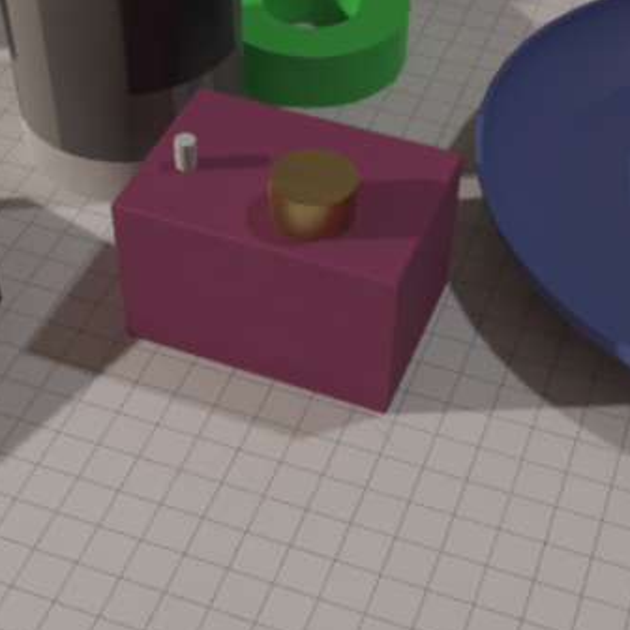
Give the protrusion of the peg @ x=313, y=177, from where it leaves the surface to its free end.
about 1.1 cm
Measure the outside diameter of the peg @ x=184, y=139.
about 0.5 cm
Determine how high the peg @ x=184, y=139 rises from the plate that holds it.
about 0.8 cm
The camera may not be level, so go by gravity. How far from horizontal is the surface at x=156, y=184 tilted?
about 0°
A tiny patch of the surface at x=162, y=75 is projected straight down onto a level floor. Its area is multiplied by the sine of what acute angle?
about 0°
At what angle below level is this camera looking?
about 46°
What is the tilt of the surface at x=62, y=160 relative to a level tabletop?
about 89°
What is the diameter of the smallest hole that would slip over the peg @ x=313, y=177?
about 2.1 cm
